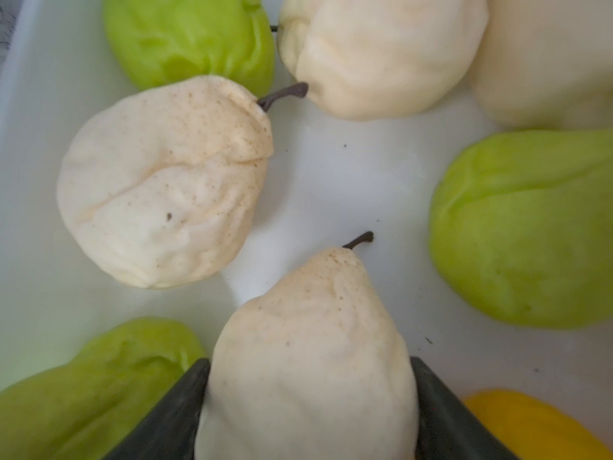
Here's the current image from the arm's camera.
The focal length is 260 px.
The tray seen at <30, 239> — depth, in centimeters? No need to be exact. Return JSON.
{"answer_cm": 9}
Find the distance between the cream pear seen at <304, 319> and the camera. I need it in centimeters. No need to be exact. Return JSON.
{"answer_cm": 7}
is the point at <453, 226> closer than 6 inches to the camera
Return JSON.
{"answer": true}
